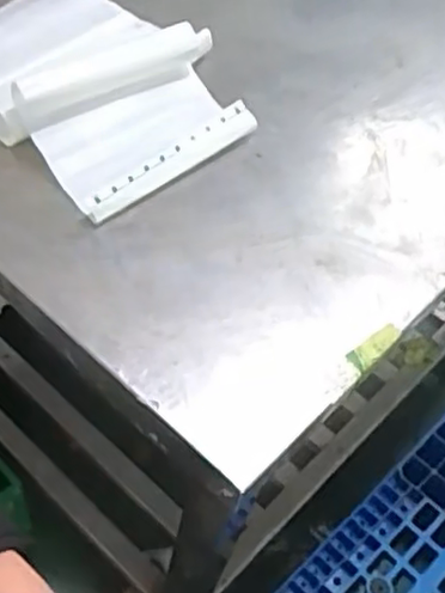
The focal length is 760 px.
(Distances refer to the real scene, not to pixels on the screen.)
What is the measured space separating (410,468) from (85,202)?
0.857 m

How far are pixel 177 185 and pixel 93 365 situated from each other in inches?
8.47

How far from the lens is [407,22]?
99.0cm

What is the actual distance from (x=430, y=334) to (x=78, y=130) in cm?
90.2

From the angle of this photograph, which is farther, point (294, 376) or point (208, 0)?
point (208, 0)

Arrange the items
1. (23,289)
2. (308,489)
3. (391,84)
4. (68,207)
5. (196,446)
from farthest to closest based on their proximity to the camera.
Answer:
(308,489)
(391,84)
(68,207)
(23,289)
(196,446)

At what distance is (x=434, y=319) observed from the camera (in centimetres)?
146.5

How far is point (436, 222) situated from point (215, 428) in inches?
12.24

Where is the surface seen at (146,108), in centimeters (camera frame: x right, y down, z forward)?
(-8.2, -20.1, 81.7)

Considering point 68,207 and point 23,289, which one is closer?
point 23,289

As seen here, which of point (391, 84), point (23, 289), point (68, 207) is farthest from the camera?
point (391, 84)

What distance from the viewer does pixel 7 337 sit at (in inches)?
53.24

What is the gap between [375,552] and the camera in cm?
128.6

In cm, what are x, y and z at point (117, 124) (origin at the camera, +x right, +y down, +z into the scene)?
(-11.0, -17.8, 79.0)

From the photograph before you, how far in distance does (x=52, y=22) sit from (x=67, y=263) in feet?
1.138

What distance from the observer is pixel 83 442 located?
1.294 meters

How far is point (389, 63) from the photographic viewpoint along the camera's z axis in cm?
92.0

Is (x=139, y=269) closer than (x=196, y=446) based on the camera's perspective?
No

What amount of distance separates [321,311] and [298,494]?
641 millimetres

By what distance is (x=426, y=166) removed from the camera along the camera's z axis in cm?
81.7

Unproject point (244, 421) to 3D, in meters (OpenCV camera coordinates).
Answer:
(0.017, 0.102, 0.626)

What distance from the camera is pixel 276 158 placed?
0.825 meters

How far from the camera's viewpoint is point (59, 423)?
1.309 m
